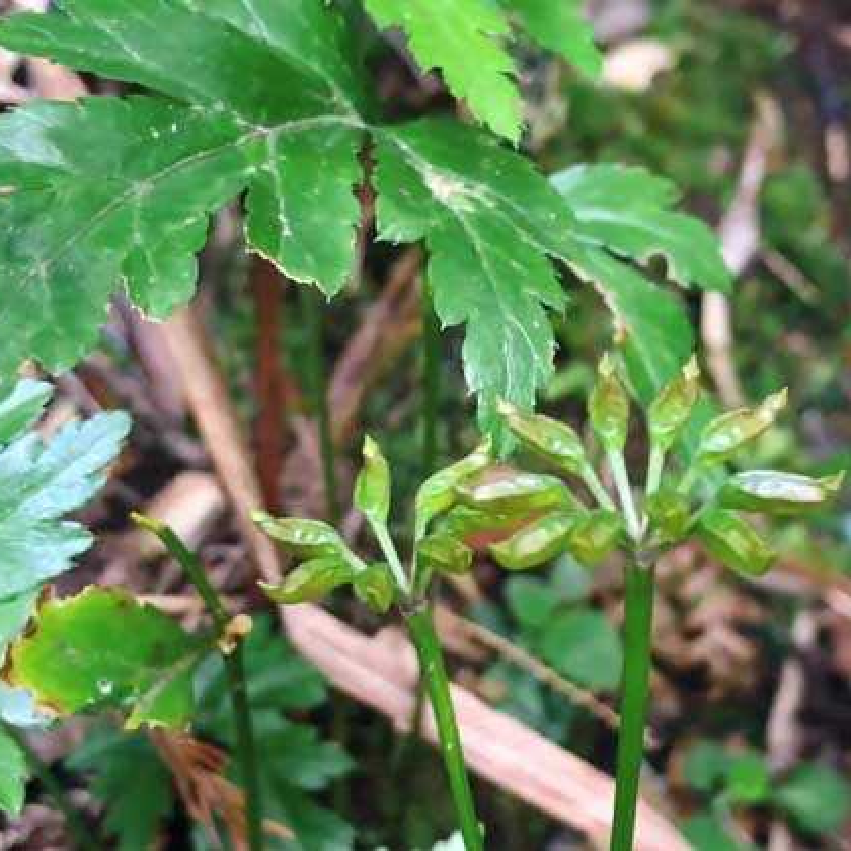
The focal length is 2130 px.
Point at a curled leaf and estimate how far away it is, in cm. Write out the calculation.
Position in the image: (108, 659)
Edge pixels: (15, 643), (191, 673)
Apparent size = sqrt((191 - 15)^2 + (673 - 643)^2) = 179 px
True size ≈ 1.5 cm
Depth = focal length * true size / apparent size = 2130 * 1.5 / 179 = 17.8 cm
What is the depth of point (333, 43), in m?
0.187
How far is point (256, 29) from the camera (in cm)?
18.6
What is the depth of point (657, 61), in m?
0.323
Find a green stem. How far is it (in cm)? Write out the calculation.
Position in the image: (319, 392)
Edge pixels: (306, 286), (333, 521)
Apparent size = sqrt((333 - 306)^2 + (521 - 286)^2) = 237 px
True size ≈ 2.4 cm
Depth = focal length * true size / apparent size = 2130 * 2.4 / 237 = 21.6 cm
